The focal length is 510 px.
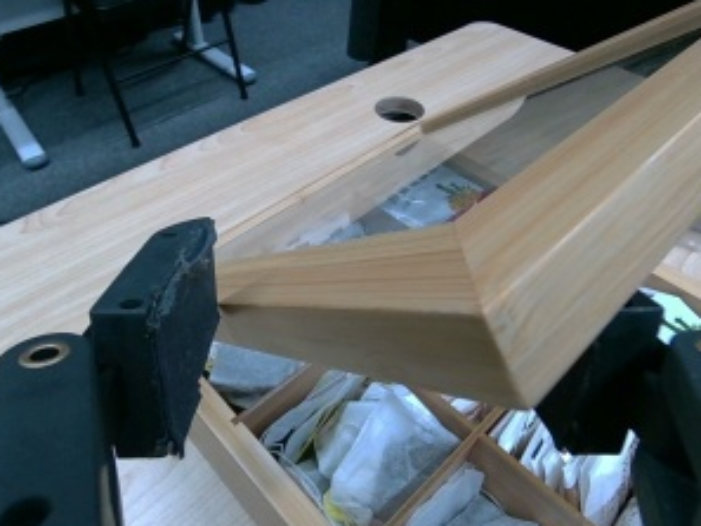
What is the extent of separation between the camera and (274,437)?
20.8 centimetres

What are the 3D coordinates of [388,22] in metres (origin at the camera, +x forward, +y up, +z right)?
(1.541, 0.717, 0.110)

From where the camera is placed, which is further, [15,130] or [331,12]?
[331,12]

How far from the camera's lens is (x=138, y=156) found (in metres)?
1.583

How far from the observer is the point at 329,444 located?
21.6 centimetres

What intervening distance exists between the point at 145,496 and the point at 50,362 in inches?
8.62

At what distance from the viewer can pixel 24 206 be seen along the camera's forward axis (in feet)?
4.609

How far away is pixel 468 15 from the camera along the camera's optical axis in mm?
1220

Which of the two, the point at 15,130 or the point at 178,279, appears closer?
the point at 178,279

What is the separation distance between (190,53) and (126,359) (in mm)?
2273

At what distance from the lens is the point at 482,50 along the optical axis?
62.2cm

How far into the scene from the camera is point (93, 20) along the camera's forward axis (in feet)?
4.546

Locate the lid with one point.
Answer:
(586, 211)

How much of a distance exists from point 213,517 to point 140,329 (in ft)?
0.696

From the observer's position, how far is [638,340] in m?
0.079

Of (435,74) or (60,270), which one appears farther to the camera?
(435,74)

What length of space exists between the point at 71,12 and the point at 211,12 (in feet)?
2.774

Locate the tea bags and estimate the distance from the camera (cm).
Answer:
[374,446], 21.0 cm

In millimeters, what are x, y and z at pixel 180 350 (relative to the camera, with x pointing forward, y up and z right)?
(84, -15, -29)
